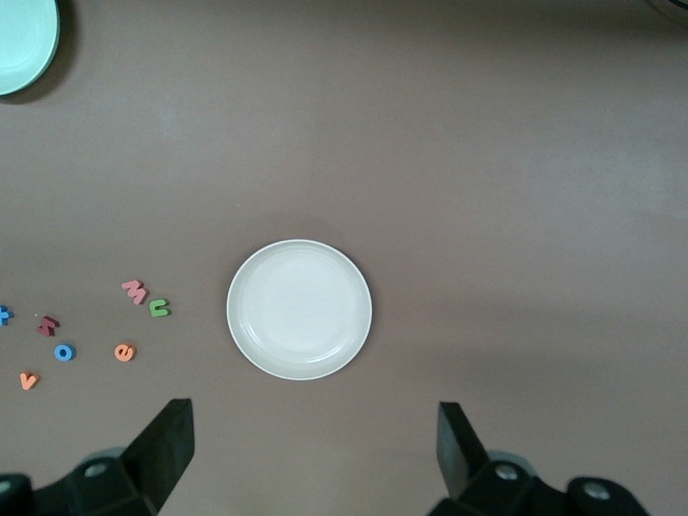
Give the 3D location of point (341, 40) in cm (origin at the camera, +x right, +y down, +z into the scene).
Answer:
(-0.7, -28.7, 54.1)

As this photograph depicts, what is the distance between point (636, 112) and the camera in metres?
0.55

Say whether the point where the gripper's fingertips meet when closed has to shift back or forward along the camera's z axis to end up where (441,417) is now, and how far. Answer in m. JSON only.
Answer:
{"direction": "back", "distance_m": 0.021}

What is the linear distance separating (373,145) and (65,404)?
0.60m

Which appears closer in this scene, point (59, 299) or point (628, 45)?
point (628, 45)

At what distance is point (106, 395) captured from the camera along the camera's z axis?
2.034 ft

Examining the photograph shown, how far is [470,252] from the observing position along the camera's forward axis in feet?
1.90

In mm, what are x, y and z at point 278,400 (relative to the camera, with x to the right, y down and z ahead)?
(-101, 209, 616)

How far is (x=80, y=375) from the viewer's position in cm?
61.6

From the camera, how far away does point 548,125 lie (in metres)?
0.55

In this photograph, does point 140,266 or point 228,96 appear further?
point 140,266

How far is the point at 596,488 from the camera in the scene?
9.5cm

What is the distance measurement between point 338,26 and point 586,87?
1.105ft

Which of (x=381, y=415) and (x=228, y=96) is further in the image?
(x=381, y=415)

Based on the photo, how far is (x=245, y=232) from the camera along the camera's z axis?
580 millimetres

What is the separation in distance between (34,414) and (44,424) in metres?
0.02

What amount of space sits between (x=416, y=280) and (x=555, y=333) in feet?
0.70

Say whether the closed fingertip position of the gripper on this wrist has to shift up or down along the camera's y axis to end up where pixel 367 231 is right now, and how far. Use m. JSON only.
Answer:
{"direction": "up", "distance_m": 0.098}

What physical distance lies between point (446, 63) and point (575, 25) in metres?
0.17

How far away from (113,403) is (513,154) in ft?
2.24

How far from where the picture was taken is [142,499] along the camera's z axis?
92 millimetres

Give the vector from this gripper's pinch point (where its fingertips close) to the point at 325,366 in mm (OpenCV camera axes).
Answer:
(-20, 92, 430)

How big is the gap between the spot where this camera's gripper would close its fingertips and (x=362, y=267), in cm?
42.4

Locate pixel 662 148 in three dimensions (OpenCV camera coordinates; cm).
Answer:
(42.5, -14.9, 55.4)

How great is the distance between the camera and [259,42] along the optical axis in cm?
54.3
